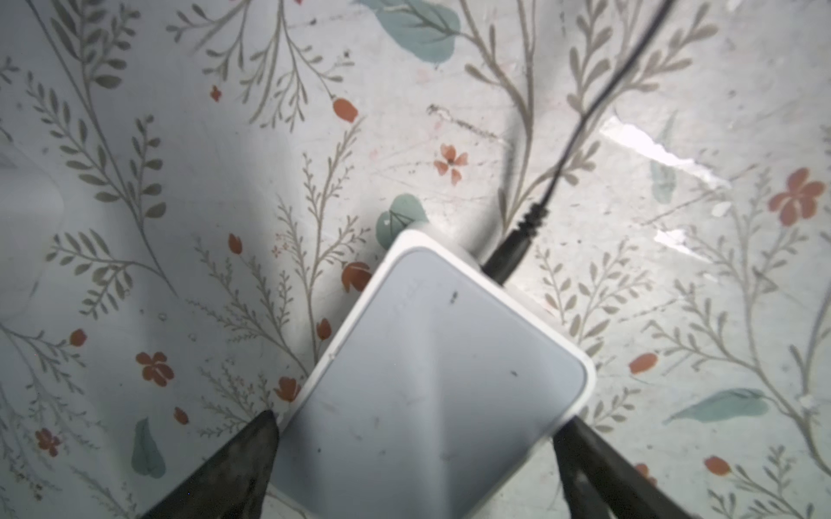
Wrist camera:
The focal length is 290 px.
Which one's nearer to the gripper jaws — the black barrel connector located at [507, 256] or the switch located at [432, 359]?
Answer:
The switch.
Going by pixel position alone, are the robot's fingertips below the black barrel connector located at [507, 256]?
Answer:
Yes.
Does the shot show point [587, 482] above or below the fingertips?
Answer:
Below.
